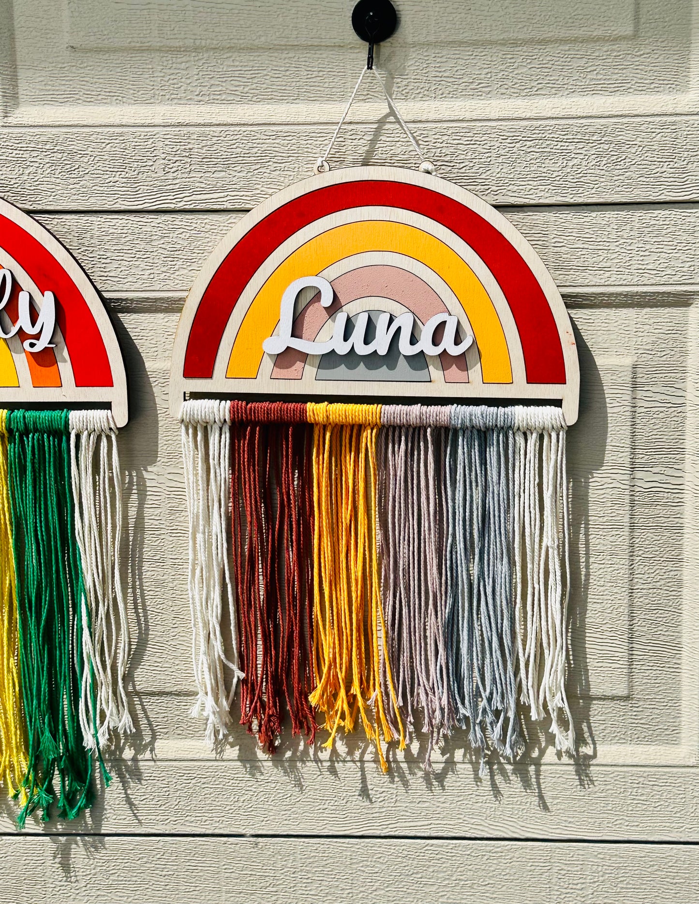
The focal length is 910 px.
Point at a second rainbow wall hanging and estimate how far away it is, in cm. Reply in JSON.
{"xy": [378, 474], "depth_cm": 70.9}
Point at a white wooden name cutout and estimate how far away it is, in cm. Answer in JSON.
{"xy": [360, 330], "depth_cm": 68.1}
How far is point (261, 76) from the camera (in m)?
0.71
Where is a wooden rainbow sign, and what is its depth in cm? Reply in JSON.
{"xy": [377, 300], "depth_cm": 68.5}
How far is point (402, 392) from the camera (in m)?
0.69
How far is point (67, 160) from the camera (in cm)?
71.4
